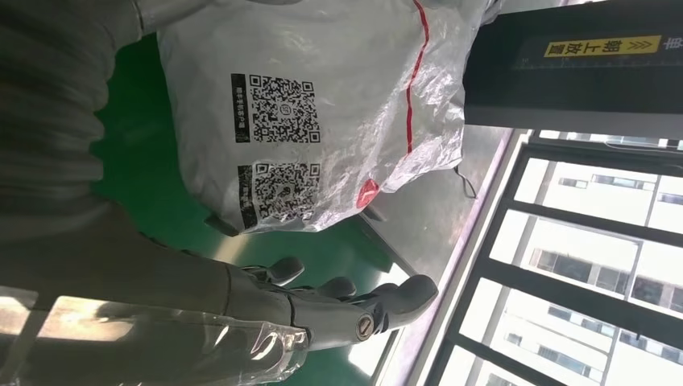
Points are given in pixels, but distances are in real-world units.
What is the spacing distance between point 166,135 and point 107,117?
0.144ft

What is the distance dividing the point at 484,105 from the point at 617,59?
0.419 feet

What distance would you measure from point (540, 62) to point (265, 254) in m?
0.373

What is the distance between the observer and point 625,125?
328mm

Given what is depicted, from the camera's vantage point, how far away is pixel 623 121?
12.78 inches

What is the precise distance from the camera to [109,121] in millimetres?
255

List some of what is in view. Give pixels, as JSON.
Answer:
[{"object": "package", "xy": [321, 112]}]

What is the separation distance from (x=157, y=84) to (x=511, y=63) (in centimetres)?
36.7

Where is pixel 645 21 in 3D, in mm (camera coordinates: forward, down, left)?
(350, -180, -310)

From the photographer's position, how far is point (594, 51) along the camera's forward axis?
0.356m

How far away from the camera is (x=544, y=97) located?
35.7 centimetres

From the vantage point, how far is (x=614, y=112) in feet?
1.054

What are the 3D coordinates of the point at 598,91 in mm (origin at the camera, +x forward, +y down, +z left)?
(336, -104, -252)

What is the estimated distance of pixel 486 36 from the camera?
0.427 metres

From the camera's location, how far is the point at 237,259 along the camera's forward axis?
0.369 meters
